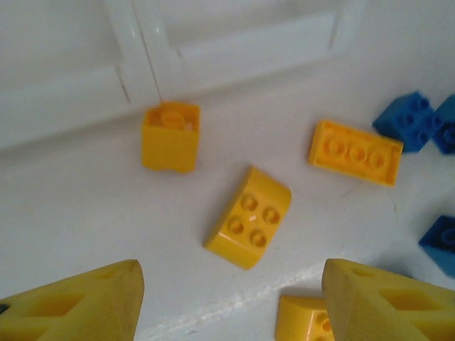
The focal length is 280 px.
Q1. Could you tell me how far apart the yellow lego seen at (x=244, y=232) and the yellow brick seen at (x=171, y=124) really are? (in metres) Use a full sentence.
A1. From the yellow lego seen at (x=244, y=232) to the yellow brick seen at (x=171, y=124) it is 0.077 metres.

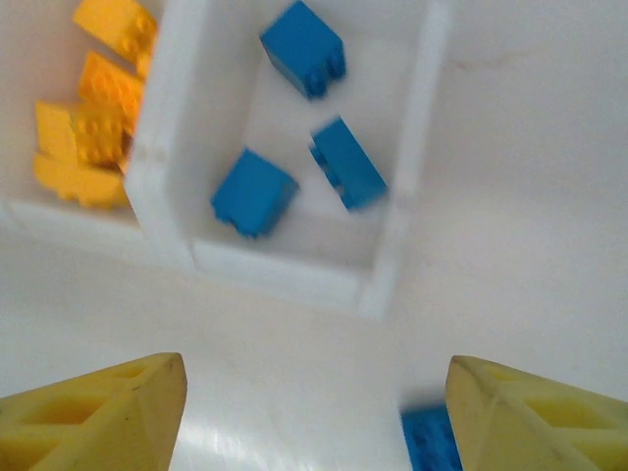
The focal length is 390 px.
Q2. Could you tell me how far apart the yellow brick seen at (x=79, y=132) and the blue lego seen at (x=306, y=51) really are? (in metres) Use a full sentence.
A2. From the yellow brick seen at (x=79, y=132) to the blue lego seen at (x=306, y=51) it is 0.140 metres.

